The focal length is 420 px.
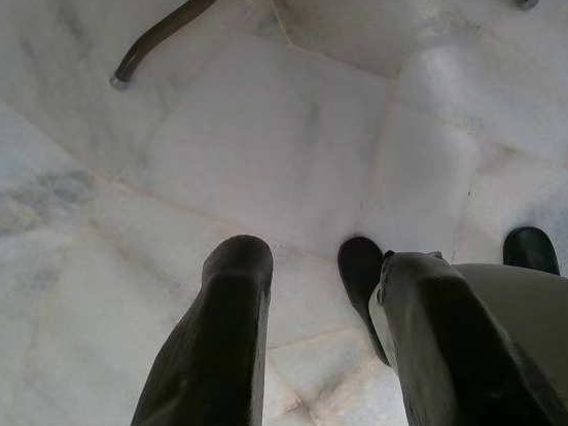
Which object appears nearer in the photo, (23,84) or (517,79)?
(517,79)

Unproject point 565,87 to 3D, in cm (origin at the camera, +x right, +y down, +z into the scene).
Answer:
(42.5, -18.9, 62.4)

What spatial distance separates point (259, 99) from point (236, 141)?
76 millimetres

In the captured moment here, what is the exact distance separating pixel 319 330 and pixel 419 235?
209 mm

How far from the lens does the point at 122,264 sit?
666 mm

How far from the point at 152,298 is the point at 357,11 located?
552 millimetres

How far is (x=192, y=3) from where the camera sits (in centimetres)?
53.8

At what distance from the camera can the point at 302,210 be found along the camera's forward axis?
2.114 ft

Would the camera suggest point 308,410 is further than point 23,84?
No

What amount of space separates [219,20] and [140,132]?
21.8 cm

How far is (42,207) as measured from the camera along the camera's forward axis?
67.9 centimetres

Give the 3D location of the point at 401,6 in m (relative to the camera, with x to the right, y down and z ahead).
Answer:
(0.183, -0.320, 0.646)

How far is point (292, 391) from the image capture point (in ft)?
2.074

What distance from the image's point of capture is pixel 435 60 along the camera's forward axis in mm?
639

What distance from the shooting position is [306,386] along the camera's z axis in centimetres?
63.1

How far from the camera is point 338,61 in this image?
65.0cm

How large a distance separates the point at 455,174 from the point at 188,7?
443 millimetres

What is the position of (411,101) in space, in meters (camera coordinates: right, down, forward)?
(0.195, -0.171, 0.639)

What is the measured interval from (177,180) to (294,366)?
341 mm

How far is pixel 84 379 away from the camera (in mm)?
667
